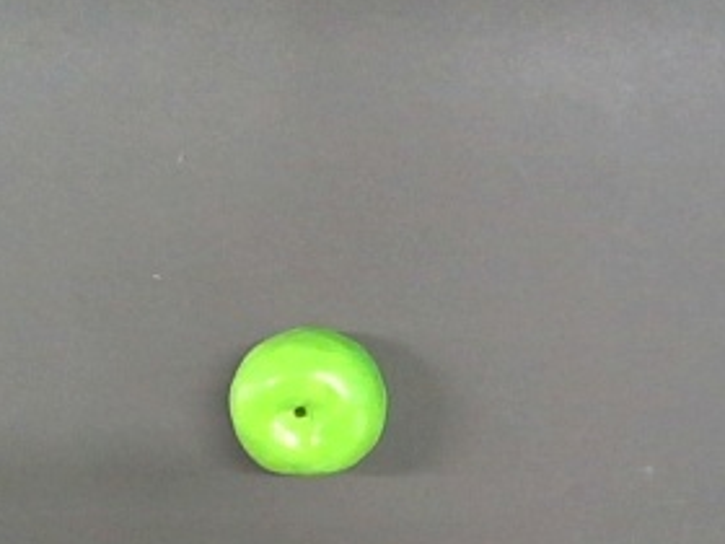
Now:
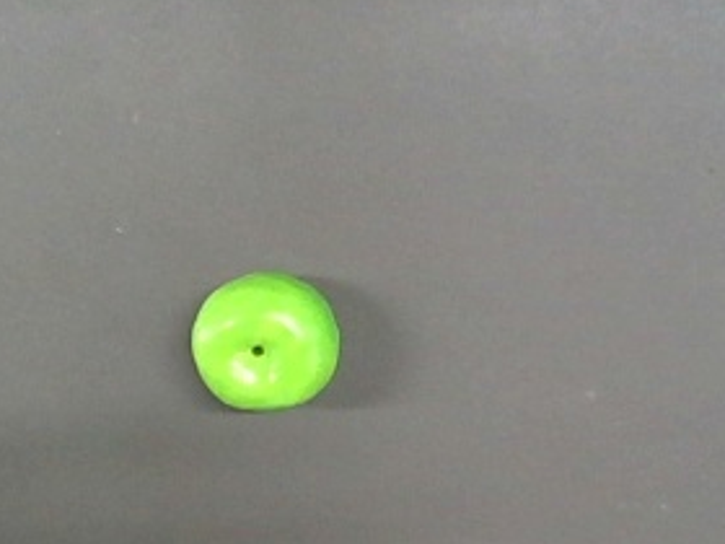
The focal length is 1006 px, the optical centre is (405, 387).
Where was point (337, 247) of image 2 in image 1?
[388, 302]
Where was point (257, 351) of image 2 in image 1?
[300, 412]
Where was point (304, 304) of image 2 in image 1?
[351, 363]
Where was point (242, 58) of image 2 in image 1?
[296, 100]
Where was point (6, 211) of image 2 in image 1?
[38, 251]
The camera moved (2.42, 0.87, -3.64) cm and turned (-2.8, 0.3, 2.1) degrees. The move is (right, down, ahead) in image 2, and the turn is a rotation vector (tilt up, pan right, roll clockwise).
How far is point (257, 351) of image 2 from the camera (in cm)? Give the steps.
Same point in image 1: (300, 412)
Lens distortion: small
With the camera's turn undone = (300, 412) rotated by (2.8, -0.3, -2.1) degrees = (295, 367)
Parallax in x = 295 − 257 = 38 px
Pixels from centre = 295 − 405 = -110 px
Depth = (focal length × move right − pixels from centre × move ahead) ÷ parallax = (1006 × 2.42 − (-110) × (-3.64)) ÷ 38 = (2434.52 − 400.4) ÷ 38 = 2034.12 ÷ 38 = 53.5 cm
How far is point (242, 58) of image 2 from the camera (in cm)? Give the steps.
Same point in image 1: (296, 100)
Lens distortion: small
With the camera's turn undone = (296, 100) rotated by (2.8, -0.3, -2.1) degrees = (277, 50)
Parallax in x = 277 − 242 = 35 px
Pixels from centre = 277 − 405 = -128 px
Depth = (focal length × move right − pixels from centre × move ahead) ÷ parallax = (1006 × 2.42 − (-128) × (-3.64)) ÷ 35 = (2434.52 − 465.92) ÷ 35 = 1968.6 ÷ 35 = 56.2 cm
